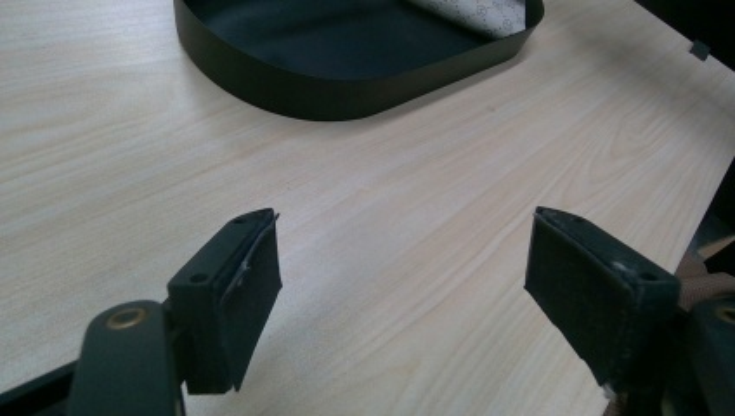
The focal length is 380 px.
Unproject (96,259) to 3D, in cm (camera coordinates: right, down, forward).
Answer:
(-9.9, 1.9, 13.6)

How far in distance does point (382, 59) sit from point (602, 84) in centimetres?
21.3

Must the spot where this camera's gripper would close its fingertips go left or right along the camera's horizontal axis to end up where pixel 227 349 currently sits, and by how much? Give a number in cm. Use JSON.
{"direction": "left", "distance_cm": 3.7}

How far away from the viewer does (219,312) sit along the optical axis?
0.068 metres

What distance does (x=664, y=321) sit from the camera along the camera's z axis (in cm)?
6.5

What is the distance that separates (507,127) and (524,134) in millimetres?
13

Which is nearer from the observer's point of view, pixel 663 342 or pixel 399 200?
pixel 663 342

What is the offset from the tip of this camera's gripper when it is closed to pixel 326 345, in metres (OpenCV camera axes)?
(-0.026, 0.046, 0.031)

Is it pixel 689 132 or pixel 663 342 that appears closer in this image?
pixel 663 342

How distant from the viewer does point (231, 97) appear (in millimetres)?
196

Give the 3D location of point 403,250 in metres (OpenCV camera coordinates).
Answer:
(0.017, 0.020, 0.176)

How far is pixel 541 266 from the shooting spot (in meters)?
0.091

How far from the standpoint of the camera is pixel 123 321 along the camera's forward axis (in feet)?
0.211

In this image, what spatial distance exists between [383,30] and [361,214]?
159 millimetres

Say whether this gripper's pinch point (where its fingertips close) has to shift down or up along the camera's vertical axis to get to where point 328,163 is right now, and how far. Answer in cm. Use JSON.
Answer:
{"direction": "up", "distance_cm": 2.9}

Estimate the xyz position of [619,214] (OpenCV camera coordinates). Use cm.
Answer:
(16.1, 0.4, 23.7)

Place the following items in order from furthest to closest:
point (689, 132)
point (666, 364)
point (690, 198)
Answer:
point (689, 132) > point (690, 198) > point (666, 364)

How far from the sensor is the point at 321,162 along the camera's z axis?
0.625 feet

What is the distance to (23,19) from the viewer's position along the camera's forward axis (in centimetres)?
18.4

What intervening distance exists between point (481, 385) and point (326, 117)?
14.8 centimetres

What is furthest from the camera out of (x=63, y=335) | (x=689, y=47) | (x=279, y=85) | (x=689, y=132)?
(x=689, y=47)

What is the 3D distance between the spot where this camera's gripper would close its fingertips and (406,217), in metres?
0.075

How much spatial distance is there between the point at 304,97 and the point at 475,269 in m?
0.120

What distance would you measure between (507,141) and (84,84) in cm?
23.4

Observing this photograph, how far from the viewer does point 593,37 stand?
379 millimetres

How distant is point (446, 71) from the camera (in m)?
0.239

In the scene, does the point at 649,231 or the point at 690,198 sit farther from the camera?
the point at 690,198
